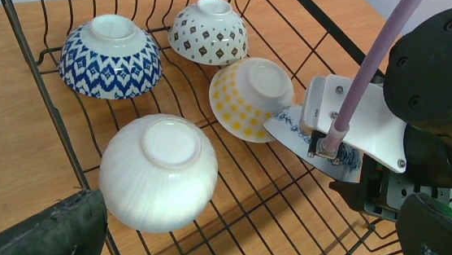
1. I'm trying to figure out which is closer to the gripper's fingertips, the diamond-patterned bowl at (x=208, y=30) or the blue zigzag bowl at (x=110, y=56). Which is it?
The blue zigzag bowl.
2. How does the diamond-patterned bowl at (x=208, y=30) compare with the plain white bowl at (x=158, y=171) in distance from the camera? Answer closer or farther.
Farther.
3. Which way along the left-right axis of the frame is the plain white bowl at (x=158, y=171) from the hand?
Left.
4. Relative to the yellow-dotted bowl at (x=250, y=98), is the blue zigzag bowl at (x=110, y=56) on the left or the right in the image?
Left.
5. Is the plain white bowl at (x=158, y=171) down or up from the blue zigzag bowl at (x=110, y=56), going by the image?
Down.
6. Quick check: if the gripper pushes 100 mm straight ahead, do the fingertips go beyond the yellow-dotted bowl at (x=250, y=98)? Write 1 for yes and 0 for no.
0
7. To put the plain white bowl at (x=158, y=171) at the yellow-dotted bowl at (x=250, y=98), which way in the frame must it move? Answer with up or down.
Up.
